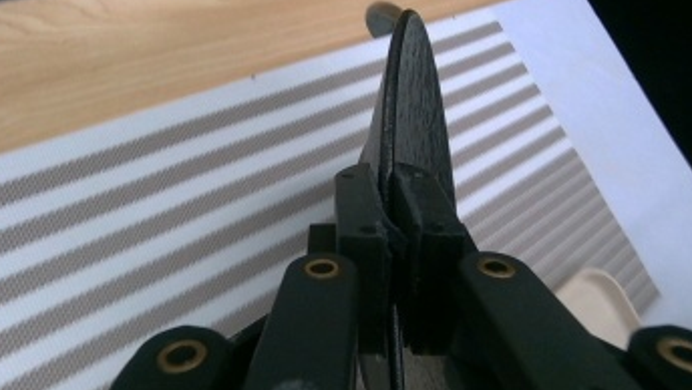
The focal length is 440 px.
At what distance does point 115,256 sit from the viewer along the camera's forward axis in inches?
8.93

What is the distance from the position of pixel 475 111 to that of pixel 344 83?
0.117m

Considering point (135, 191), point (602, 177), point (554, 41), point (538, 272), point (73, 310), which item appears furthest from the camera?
point (554, 41)

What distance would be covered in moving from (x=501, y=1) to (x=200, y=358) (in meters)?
0.486

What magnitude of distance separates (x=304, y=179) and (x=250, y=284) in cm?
7.5

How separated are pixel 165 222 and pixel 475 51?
0.292 metres

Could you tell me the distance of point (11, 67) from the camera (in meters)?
0.252

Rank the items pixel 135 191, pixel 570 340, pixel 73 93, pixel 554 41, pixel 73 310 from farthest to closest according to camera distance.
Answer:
pixel 554 41
pixel 73 93
pixel 135 191
pixel 73 310
pixel 570 340

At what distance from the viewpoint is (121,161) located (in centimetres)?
24.1

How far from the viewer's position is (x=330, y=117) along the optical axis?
11.99 inches

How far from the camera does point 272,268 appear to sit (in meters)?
0.258

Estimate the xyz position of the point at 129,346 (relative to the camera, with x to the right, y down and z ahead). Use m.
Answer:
(-0.110, 0.077, 0.218)

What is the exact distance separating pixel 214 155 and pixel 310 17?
0.510 ft

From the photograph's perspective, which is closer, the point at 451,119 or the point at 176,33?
the point at 176,33

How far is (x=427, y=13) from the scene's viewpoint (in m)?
0.403

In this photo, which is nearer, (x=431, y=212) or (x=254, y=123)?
(x=431, y=212)

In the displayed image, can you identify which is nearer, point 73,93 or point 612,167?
point 73,93

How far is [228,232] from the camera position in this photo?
0.833 feet

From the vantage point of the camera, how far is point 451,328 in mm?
87

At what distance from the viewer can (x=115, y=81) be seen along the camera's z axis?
27.4 centimetres

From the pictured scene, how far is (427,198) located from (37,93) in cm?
26.3

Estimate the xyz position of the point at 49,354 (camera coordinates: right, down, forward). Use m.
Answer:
(-0.142, 0.077, 0.204)

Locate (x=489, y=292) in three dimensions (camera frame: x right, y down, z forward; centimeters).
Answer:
(2.3, 1.5, 6.9)
